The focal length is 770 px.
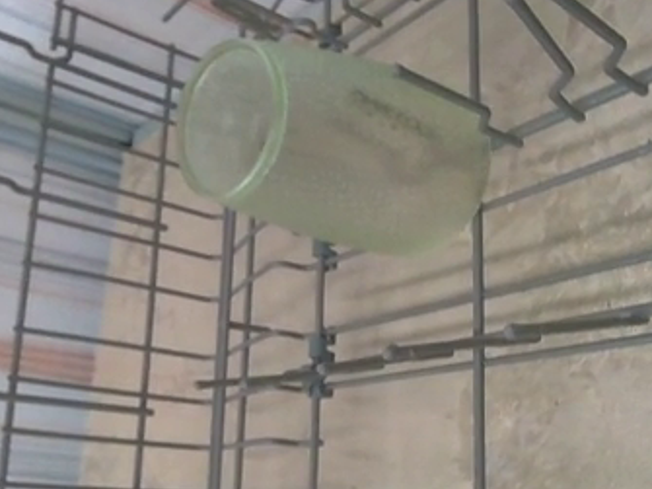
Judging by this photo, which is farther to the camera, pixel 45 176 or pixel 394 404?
pixel 45 176

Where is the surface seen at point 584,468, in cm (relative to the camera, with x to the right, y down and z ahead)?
(10.3, 9.0, 30.6)

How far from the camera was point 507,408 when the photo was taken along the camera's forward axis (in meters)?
0.34

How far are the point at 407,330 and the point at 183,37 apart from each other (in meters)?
0.38

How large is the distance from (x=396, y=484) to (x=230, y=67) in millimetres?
224

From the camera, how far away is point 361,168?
0.28 m

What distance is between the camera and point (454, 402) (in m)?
0.37

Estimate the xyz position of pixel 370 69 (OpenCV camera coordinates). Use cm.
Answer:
(1.6, -6.4, 29.4)

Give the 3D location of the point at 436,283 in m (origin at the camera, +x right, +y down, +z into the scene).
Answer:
(0.056, 0.021, 0.398)

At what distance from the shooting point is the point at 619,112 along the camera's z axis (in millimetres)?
339

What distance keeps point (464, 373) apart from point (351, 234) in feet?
0.35

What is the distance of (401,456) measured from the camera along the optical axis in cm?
38.6

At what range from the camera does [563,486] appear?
311 mm

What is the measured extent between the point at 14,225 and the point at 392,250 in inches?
22.74

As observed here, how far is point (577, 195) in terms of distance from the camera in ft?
1.13

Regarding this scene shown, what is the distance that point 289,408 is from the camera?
474 millimetres

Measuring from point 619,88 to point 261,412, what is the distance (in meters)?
0.30

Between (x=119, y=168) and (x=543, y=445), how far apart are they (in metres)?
0.65

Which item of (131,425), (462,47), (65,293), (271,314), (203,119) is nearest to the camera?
(203,119)

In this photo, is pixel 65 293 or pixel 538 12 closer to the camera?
pixel 538 12

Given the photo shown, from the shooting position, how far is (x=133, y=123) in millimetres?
832

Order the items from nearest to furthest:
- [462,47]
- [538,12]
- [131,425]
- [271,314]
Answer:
[538,12]
[462,47]
[271,314]
[131,425]

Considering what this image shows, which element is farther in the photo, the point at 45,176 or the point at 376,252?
the point at 45,176
